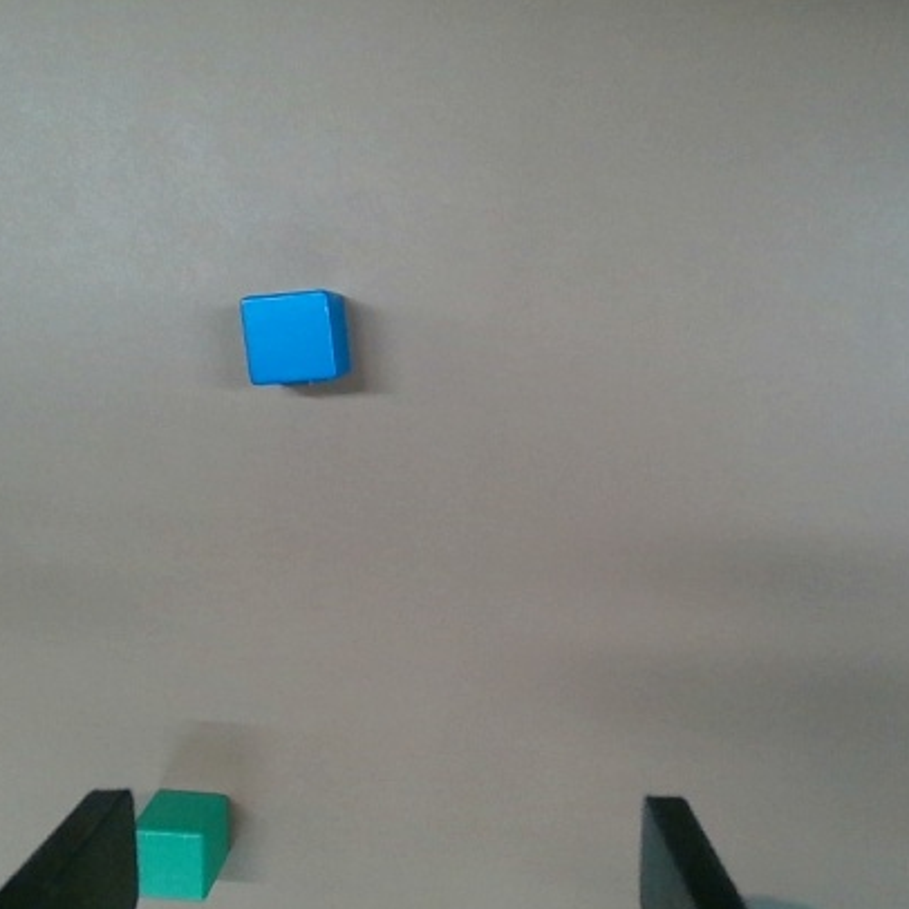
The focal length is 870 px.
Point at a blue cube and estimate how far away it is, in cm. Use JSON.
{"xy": [298, 341], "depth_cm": 47.9}
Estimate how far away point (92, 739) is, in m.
0.588
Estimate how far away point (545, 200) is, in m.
0.507
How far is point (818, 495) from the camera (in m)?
0.533
